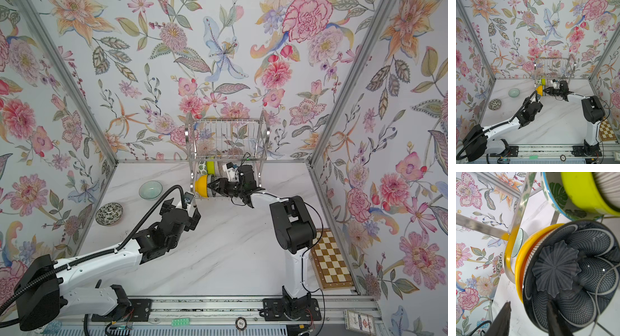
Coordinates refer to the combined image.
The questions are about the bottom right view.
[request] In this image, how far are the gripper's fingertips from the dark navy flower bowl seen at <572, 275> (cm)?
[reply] Roughly 8.4 centimeters
